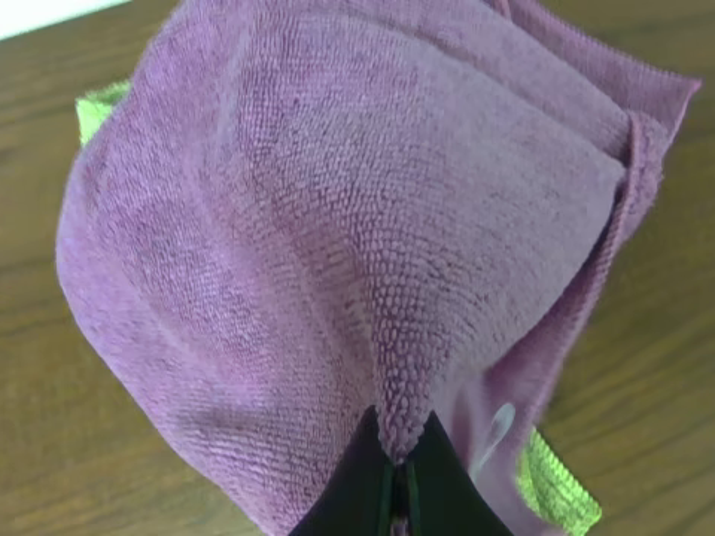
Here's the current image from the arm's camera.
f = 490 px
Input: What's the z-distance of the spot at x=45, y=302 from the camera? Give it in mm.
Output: The spot at x=45, y=302 sits about 229 mm away.
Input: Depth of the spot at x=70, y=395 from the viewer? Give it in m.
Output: The camera is 0.218 m from the spot at x=70, y=395.
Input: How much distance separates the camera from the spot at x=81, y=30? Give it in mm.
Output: About 258 mm.
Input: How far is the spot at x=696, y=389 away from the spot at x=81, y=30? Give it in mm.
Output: They're about 332 mm apart.
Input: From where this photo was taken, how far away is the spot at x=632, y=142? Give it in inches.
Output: Looks like 6.9 in.
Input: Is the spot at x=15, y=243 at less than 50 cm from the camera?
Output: yes
